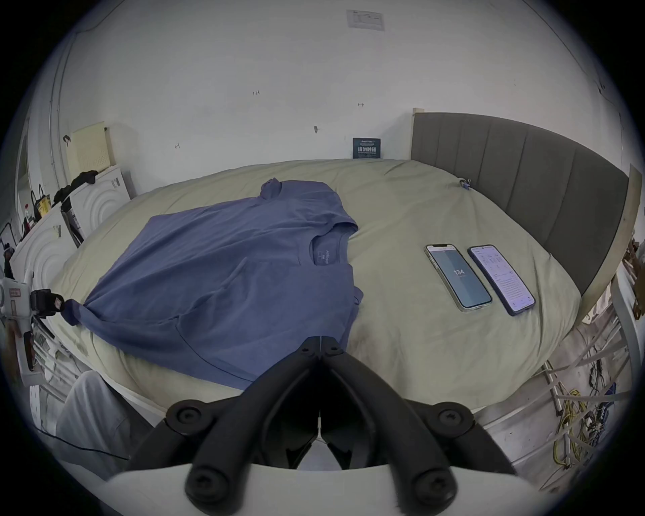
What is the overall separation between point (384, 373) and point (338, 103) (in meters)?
1.239

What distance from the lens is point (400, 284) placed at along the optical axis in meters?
0.258

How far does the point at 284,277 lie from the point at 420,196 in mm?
428

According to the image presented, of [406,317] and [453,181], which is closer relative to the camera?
[406,317]

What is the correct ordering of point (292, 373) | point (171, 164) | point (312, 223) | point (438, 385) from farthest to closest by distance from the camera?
point (171, 164) > point (312, 223) > point (438, 385) > point (292, 373)

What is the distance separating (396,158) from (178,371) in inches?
54.13

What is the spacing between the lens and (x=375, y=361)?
177 millimetres

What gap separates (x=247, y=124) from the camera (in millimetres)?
917

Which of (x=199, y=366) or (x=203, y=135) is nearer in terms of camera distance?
(x=199, y=366)

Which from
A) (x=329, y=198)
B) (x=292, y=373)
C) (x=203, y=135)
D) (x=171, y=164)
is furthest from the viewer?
(x=171, y=164)

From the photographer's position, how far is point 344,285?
9.49 inches

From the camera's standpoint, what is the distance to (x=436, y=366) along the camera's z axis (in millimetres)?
163

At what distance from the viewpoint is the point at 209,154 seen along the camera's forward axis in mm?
1004

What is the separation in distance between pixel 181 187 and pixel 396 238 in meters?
1.102

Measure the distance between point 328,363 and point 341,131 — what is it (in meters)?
1.217

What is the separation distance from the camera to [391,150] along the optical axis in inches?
41.12

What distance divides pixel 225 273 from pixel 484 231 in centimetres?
54.4

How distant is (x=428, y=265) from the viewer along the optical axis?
286 mm

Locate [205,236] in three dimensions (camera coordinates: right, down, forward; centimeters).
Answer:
(-26.0, -4.8, 36.8)

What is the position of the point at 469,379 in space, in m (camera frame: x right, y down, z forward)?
(0.164, 0.136, 0.142)

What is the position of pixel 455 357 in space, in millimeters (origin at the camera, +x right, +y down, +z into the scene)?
(153, 114, 166)

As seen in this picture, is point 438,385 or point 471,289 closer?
point 438,385

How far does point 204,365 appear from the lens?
6.56 inches
